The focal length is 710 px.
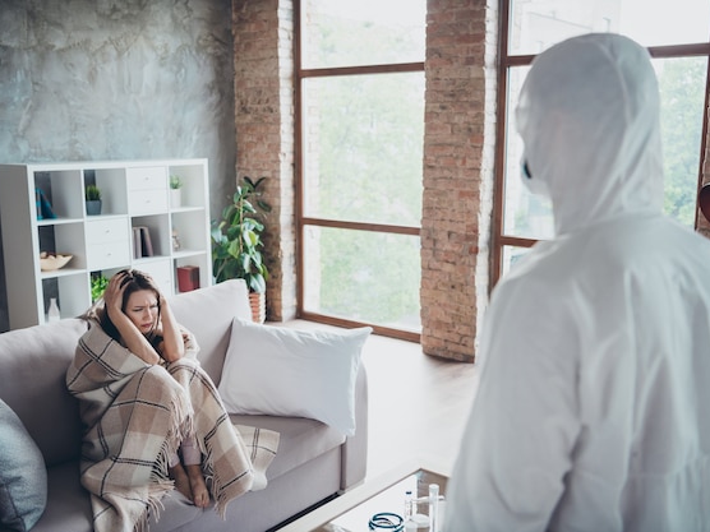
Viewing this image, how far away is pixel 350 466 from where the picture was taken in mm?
3063

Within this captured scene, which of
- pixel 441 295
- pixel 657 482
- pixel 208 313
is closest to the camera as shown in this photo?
pixel 657 482

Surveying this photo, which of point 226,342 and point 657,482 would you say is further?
point 226,342

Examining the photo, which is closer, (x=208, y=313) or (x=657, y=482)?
(x=657, y=482)

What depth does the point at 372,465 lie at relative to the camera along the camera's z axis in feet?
11.3

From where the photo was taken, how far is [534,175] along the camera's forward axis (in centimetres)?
124

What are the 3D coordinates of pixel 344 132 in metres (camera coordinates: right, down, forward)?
(-0.09, -1.12, 5.92)

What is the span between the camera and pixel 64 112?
16.7 ft

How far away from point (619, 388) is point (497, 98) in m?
4.07

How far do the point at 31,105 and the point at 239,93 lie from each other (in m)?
1.86

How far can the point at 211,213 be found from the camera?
20.4ft

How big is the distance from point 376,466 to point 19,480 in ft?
5.82

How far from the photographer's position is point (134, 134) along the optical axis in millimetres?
5555

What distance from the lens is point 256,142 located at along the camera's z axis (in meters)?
6.20

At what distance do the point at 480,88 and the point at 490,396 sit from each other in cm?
392

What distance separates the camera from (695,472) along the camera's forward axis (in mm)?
1216

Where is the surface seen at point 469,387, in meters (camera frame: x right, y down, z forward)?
(0.73, 0.78, 4.55)

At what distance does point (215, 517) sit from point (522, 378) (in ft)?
5.50

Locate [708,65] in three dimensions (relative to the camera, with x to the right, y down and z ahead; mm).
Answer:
(2058, -1169, 4101)

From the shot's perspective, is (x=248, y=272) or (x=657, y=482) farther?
(x=248, y=272)

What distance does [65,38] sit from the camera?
504cm

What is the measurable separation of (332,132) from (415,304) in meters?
1.63

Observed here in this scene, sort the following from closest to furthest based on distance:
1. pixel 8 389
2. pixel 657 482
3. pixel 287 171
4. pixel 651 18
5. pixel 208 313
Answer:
1. pixel 657 482
2. pixel 8 389
3. pixel 208 313
4. pixel 651 18
5. pixel 287 171
